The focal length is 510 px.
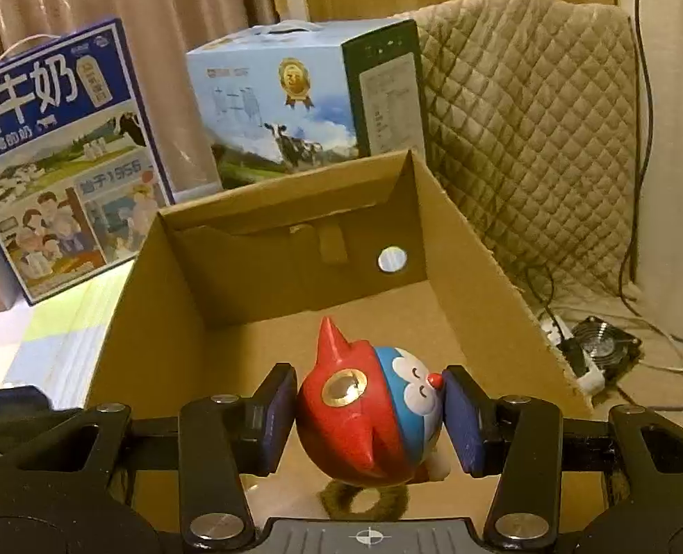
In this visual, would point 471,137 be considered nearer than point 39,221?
No

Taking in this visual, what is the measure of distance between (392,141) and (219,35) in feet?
3.398

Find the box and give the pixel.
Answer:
(481, 272)

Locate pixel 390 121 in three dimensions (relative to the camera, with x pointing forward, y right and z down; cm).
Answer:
(52.8, 5.1, -16.4)

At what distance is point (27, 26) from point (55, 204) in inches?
44.72

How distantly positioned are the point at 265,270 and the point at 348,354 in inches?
12.19

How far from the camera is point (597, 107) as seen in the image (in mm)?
704

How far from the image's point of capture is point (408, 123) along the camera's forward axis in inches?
21.74

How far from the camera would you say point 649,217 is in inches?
30.85

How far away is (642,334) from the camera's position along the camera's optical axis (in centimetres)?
75.4

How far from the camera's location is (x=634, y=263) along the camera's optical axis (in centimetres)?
85.0

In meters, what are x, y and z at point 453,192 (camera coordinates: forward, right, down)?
(0.722, 0.159, -0.120)

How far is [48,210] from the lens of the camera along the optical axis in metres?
0.525

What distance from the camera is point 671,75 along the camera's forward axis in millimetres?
622

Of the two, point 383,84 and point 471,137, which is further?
point 471,137

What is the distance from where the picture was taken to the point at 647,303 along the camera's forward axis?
2.666 feet

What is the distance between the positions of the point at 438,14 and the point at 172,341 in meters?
0.537

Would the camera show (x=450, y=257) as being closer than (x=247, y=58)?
Yes
